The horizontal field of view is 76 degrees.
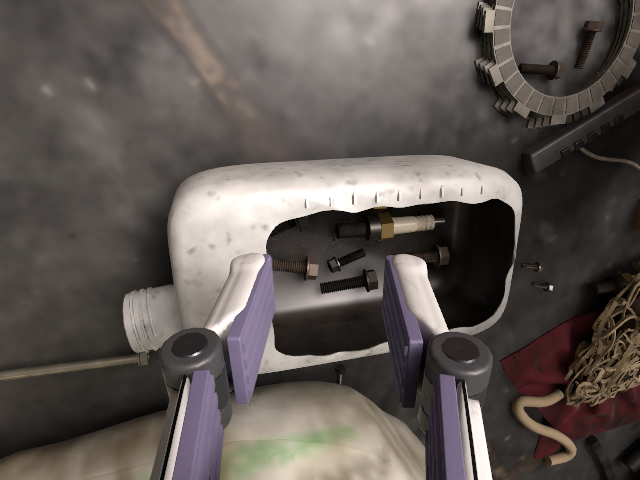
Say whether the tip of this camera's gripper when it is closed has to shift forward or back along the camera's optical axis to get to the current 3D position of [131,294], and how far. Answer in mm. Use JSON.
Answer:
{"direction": "forward", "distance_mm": 79}

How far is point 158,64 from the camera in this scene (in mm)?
210

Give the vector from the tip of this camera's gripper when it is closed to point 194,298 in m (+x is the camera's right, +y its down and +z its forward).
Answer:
(-0.060, 0.005, 0.056)

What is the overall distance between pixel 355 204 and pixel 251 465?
0.145m

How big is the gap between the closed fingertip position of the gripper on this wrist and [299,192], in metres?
0.069

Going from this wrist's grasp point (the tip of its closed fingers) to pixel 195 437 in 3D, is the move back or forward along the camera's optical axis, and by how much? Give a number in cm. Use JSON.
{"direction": "back", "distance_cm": 5.6}

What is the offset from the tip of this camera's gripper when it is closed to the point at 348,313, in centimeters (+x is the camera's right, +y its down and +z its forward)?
(1.7, 2.7, 14.1)

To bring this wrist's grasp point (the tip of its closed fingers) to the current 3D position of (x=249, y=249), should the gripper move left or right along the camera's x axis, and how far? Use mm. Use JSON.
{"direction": "left", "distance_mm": 35}

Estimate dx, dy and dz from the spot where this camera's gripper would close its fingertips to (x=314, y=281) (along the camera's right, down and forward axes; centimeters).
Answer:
(-0.6, 0.5, 13.6)

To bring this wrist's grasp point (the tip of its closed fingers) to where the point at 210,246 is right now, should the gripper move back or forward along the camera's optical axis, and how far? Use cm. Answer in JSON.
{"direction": "forward", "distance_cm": 5.0}

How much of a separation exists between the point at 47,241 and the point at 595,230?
37.5 cm

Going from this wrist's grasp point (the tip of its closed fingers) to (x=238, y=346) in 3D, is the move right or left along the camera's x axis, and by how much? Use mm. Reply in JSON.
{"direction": "left", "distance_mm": 23}

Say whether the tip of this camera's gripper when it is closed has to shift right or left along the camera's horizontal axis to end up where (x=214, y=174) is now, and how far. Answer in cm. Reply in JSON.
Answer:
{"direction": "left", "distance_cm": 5.5}

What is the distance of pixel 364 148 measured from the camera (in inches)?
9.92

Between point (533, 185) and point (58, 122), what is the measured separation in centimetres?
29.6

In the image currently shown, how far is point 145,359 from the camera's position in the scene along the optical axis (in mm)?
250

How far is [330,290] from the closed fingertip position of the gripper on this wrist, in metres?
0.133

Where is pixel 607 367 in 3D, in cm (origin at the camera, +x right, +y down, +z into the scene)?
(23.2, 10.3, 33.3)

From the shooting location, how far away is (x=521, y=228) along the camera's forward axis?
11.90 inches

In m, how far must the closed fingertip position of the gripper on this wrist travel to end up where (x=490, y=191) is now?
0.125
